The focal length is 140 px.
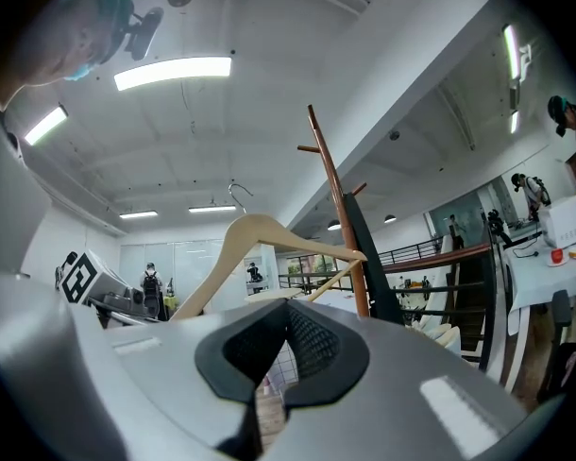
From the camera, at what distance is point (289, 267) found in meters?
6.036

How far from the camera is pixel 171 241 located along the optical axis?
3.822m

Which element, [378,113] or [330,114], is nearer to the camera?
[378,113]

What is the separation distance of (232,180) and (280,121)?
2.081 metres

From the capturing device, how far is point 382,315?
10.46 inches

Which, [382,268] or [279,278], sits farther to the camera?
[279,278]

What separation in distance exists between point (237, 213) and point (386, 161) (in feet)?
16.113

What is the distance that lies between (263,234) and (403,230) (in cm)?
660.3

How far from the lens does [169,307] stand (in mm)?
2663

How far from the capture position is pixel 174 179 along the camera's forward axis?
309.5 centimetres

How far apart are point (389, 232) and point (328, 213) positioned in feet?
9.997

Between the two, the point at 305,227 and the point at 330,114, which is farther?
the point at 305,227

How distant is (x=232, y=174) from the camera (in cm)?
344.1

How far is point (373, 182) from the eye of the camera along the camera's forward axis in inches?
161.60

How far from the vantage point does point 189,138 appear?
7.169 ft

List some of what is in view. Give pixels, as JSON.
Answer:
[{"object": "hanger", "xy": [258, 229]}]

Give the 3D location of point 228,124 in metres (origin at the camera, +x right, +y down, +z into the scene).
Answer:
(-1.097, -1.951, 2.142)

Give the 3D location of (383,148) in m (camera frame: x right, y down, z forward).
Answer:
(2.316, -1.972, 2.786)
